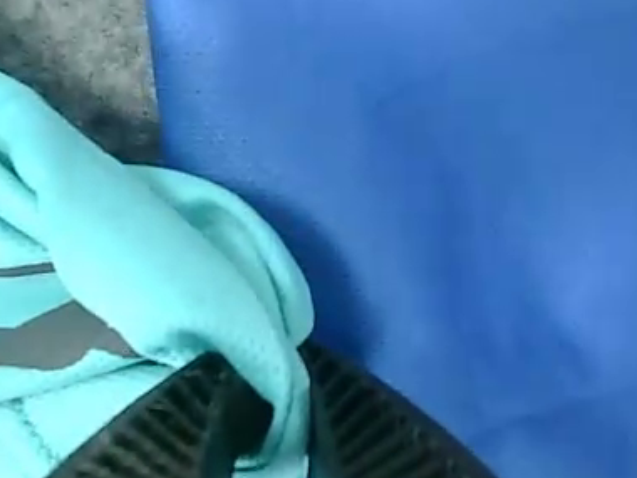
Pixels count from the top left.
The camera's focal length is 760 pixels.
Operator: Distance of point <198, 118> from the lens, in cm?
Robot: 14.9 centimetres
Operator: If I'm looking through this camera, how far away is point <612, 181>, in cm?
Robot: 16.0 centimetres
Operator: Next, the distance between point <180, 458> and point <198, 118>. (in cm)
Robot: 7.1 centimetres
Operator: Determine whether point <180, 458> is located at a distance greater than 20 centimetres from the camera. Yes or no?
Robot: no
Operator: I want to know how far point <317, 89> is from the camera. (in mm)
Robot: 148 millimetres
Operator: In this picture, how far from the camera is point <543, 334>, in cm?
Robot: 17.2 centimetres
